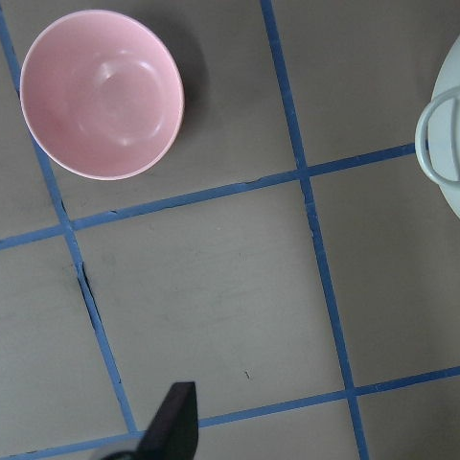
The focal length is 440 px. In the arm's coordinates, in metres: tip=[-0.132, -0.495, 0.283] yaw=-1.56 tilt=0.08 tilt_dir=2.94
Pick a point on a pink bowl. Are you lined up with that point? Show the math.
Pink bowl: at (102, 91)
Spot straight below the gripper: (312, 237)
Offset right in the image ≈ -0.191 m
Offset up in the image ≈ 0.141 m
Image right, in the arm's axes = (cos(yaw), sin(yaw)) = (cos(-1.56), sin(-1.56)) = (0.011, -1.000)
Image up, in the arm's axes = (-sin(yaw), cos(yaw)) = (1.000, 0.011)
Move = offset right × image right + offset up × image up = -0.191 × (0.011, -1.000) + 0.141 × (1.000, 0.011) = (0.139, 0.193) m
New position = tip + move = (-0.132, -0.495) + (0.139, 0.193) = (0.007, -0.302) m
Distance to move = √(0.139² + 0.193²) = 0.238 m
Lined up (within 0.02 m)? 0.238 ≥ 0.02, so no
